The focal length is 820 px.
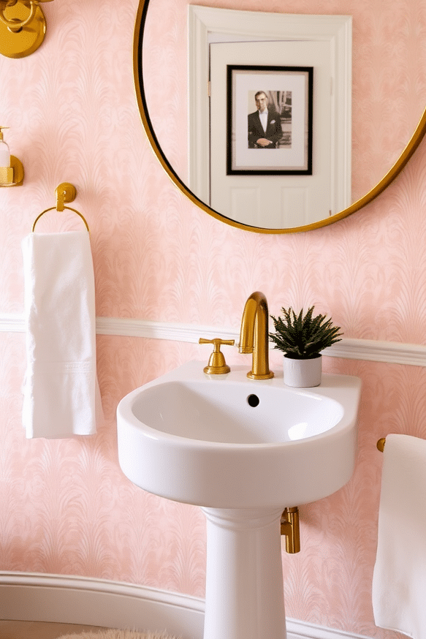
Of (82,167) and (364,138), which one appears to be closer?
(364,138)

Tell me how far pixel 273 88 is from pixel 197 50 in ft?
0.82

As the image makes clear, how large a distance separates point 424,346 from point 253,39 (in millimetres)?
834

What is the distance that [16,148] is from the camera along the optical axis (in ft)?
7.56

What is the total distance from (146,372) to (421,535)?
0.86m

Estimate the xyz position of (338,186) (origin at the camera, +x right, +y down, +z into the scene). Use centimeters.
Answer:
(29, -31, 189)

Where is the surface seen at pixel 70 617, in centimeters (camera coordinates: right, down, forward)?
(-40, 85, 245)

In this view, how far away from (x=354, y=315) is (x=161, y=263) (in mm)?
551

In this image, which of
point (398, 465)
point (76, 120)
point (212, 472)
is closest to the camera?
point (212, 472)

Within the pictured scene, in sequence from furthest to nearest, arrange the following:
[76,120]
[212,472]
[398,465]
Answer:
[76,120] → [398,465] → [212,472]

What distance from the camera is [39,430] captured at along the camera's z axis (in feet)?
7.40

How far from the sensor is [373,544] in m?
2.02

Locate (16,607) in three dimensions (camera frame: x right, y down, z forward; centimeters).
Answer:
(-57, 83, 249)

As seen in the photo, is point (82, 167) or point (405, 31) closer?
point (405, 31)

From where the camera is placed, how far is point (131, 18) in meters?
2.13

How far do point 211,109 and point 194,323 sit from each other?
1.83 feet

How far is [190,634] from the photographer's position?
230 cm

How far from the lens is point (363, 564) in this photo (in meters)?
2.04

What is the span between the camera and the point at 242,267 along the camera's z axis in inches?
82.3

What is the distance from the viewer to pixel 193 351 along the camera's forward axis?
7.17 ft

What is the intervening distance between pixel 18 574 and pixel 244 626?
0.96 m

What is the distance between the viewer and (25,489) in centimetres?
246

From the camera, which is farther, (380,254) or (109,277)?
(109,277)
